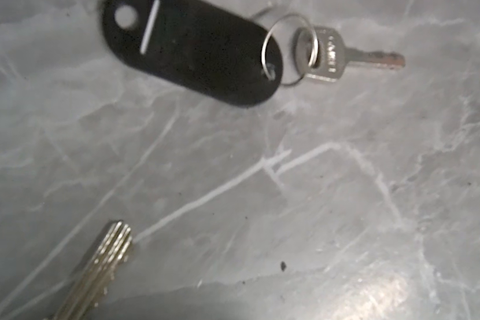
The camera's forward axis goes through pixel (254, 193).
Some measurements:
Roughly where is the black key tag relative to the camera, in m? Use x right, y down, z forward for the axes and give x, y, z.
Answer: (-0.017, -0.041, 0.101)
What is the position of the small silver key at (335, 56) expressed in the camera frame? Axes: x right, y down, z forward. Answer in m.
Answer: (0.029, -0.039, 0.112)
